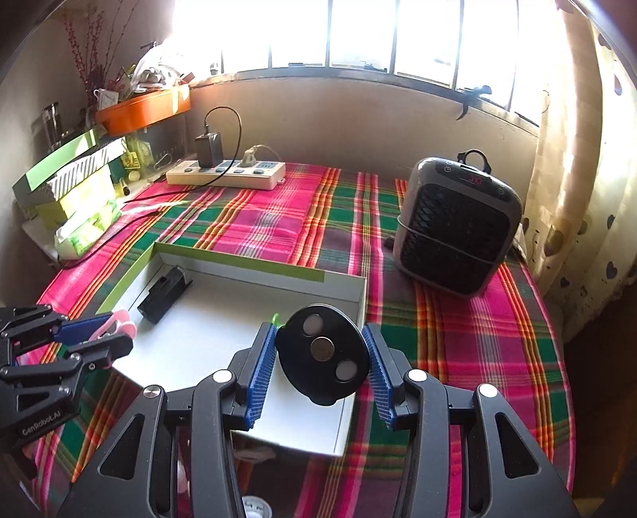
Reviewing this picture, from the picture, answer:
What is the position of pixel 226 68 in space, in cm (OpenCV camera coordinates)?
(-22.8, -50.5, 43.8)

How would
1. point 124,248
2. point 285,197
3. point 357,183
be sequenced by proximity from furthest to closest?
1. point 357,183
2. point 285,197
3. point 124,248

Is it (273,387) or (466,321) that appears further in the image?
(466,321)

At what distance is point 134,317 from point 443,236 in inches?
12.54

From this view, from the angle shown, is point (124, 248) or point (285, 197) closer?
point (124, 248)

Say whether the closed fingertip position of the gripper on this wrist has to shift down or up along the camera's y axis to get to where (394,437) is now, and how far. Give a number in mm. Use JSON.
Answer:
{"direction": "down", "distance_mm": 89}

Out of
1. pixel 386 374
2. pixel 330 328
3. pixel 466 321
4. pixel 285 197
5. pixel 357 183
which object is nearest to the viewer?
pixel 386 374

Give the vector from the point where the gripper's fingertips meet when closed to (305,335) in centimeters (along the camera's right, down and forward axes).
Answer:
(-0.6, -0.5, -2.0)

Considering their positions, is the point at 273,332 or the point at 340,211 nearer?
the point at 273,332

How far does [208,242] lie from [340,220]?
0.181m

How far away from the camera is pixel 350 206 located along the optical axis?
0.367m

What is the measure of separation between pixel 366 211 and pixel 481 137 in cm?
34.1

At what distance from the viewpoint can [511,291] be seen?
251 millimetres

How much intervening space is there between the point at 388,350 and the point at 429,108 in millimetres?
509

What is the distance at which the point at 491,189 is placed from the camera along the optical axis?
16.1cm

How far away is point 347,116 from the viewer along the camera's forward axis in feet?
1.496

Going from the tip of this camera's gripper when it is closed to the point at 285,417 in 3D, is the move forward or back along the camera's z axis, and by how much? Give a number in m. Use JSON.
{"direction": "forward", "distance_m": 0.024}

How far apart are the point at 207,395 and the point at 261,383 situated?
0.024m

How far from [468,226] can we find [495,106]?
42.1 centimetres

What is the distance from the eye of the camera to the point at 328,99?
44.1 centimetres

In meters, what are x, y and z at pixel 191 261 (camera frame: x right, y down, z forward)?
(-0.136, -0.007, 0.242)

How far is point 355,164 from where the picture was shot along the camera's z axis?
52.2cm

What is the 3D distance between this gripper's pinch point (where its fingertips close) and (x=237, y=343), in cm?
9.9

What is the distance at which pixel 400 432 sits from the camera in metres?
0.145

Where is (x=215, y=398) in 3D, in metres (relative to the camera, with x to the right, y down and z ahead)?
(-0.032, 0.041, 0.065)

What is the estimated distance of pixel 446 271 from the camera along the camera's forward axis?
22.0 cm

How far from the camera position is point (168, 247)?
237 millimetres
